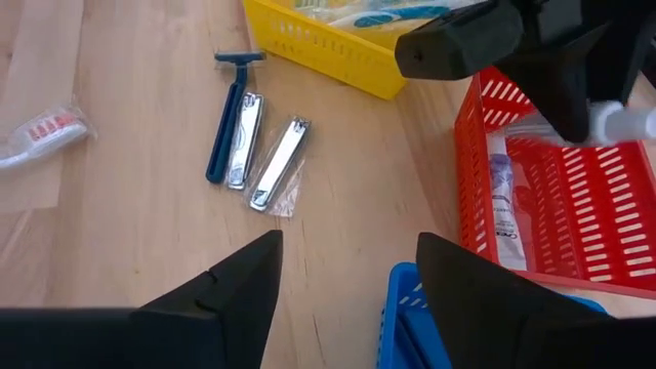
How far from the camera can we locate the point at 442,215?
245 mm

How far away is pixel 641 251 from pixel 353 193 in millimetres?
179

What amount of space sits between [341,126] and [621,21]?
17.2cm

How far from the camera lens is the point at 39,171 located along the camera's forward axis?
8.83 inches

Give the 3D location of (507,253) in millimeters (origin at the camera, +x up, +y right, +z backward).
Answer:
(-46, 123, -224)

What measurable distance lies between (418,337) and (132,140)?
238 mm

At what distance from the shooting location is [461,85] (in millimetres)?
303

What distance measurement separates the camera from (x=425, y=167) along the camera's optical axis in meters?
0.26

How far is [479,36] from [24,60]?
32.8cm

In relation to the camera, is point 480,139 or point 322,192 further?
point 322,192

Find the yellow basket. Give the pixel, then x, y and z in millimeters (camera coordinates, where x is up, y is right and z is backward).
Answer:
[319, 46], at (106, -5, -253)

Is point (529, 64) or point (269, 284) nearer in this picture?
point (269, 284)

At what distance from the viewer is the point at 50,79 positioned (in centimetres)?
25.6

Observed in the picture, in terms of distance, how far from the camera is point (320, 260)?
220 mm

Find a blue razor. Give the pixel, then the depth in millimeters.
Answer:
[227,113], 253 millimeters

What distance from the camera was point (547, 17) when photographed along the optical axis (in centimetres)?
14.3

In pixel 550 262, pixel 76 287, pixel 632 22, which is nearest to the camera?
pixel 632 22

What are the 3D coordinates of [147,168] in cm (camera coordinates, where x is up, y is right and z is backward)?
(1.2, -12.6, -23.4)

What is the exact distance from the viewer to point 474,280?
0.07 m
